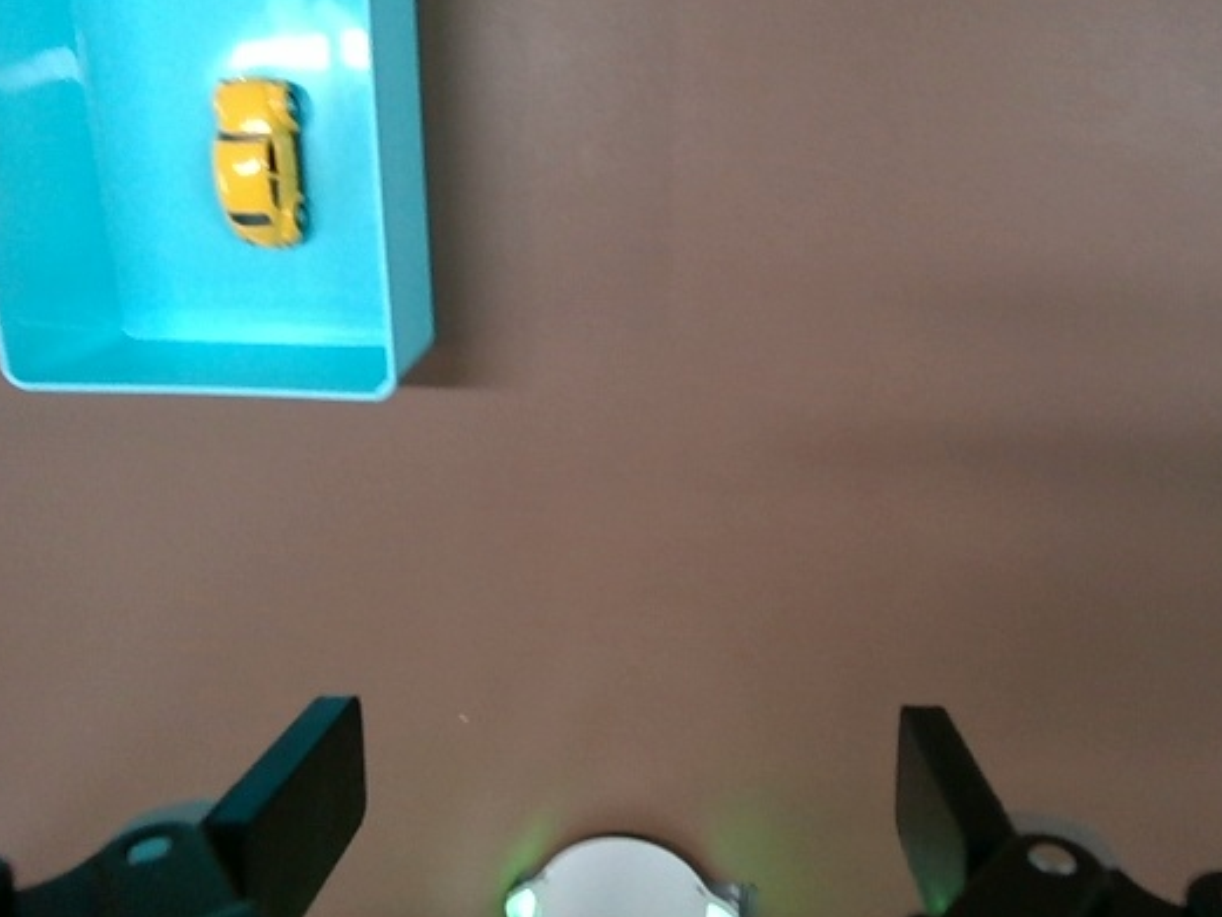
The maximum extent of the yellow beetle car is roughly 10.3 cm.
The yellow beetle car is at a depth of 56.6 cm.
